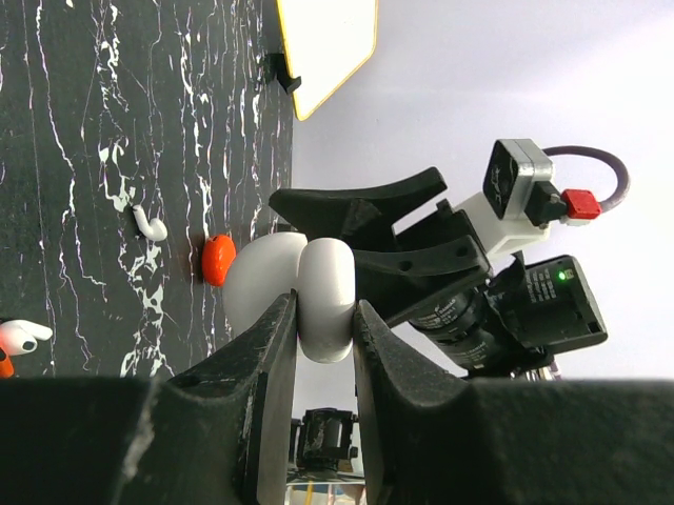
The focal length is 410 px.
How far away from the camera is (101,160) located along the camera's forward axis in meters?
0.229

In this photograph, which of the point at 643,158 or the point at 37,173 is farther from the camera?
the point at 643,158

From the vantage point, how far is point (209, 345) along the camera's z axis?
40.8 centimetres

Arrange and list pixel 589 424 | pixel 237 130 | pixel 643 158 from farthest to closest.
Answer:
pixel 643 158, pixel 237 130, pixel 589 424

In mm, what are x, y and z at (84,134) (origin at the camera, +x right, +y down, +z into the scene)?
(-128, -64, 214)

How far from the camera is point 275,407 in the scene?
0.296 feet

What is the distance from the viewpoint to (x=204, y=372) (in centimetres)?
8.0

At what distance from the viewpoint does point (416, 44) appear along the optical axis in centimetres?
73.7

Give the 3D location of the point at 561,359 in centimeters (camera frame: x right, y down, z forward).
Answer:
(45.2, 20.2, 79.6)

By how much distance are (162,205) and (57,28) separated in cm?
12.9

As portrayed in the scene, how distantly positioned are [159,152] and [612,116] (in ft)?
2.505

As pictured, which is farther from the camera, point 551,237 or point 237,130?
point 551,237

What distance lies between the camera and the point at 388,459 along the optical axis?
0.200 feet

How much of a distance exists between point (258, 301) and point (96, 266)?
0.134 metres

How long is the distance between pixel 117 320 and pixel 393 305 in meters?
0.170

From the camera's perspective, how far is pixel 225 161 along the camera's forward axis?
0.422 meters

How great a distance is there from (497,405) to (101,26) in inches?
10.65

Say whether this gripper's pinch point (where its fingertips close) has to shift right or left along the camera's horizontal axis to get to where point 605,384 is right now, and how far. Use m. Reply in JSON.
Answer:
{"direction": "right", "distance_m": 0.025}

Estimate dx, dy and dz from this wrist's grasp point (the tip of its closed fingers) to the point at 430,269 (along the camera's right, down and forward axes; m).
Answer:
(0.059, -0.011, 0.084)

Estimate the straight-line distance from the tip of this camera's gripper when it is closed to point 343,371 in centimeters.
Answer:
77.3

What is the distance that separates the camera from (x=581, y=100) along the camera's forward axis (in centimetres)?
71.5

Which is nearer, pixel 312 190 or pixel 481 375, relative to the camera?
pixel 312 190

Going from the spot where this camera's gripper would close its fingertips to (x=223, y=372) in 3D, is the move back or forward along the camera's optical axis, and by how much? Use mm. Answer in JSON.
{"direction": "back", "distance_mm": 69}

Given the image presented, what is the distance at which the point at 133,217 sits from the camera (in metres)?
0.264

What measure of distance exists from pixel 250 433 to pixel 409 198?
0.245 meters

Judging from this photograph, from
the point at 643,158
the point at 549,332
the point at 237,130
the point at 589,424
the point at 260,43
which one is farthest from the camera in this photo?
the point at 643,158

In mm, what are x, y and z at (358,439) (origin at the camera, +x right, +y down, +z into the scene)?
(40, 253, 565)
